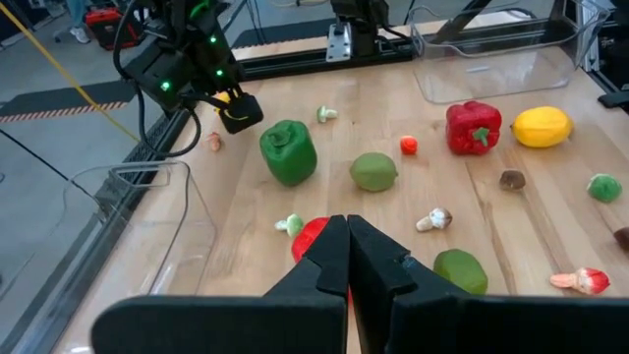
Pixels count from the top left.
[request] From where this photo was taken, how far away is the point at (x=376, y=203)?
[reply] 0.418 meters.
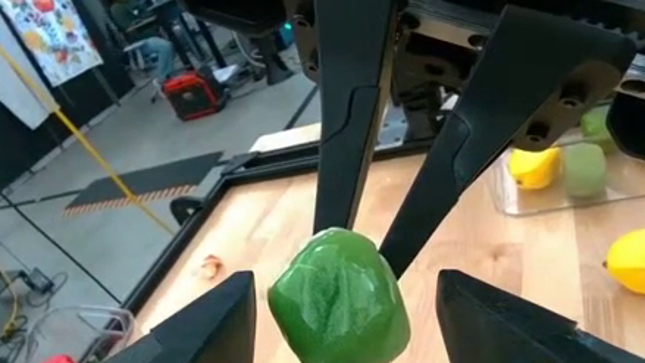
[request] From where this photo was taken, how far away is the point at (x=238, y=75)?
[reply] 4.745 meters.
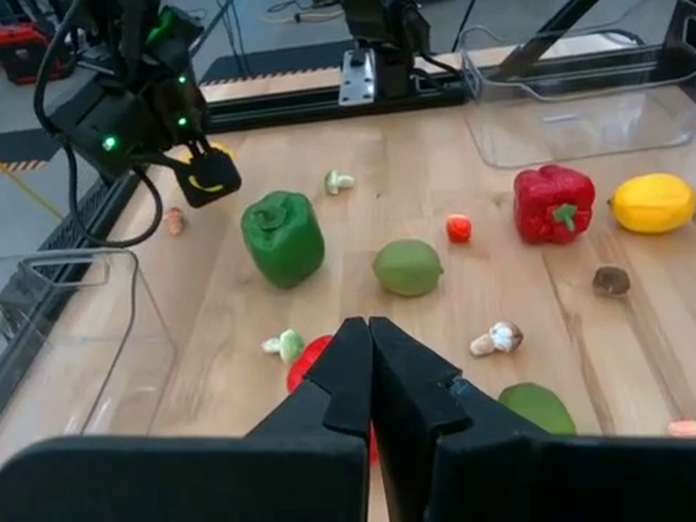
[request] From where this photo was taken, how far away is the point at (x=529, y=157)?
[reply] 0.559 meters.
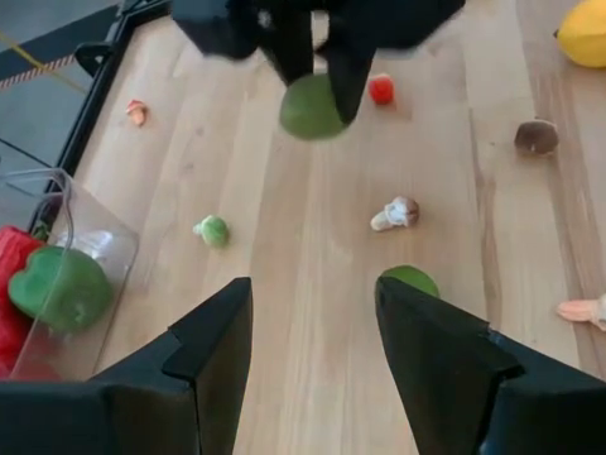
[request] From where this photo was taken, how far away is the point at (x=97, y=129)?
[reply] 0.571 meters.
